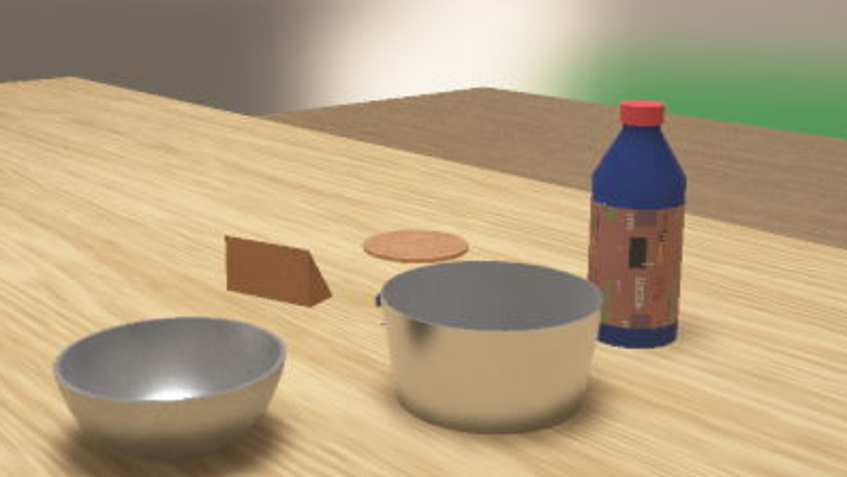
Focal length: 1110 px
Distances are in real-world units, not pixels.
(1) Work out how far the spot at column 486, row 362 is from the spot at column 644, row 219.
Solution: 19.0 centimetres
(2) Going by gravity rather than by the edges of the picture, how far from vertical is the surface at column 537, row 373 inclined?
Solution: 9 deg
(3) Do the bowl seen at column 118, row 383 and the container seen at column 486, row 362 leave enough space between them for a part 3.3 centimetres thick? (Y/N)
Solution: Y
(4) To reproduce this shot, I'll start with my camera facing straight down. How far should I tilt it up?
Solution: 74 deg
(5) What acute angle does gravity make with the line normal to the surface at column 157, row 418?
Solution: 75 deg
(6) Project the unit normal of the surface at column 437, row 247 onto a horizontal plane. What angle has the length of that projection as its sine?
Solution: 1 deg
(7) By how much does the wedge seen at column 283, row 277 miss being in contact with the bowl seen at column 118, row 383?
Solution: 16.9 centimetres
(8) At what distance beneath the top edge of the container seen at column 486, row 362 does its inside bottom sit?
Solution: 6.4 centimetres
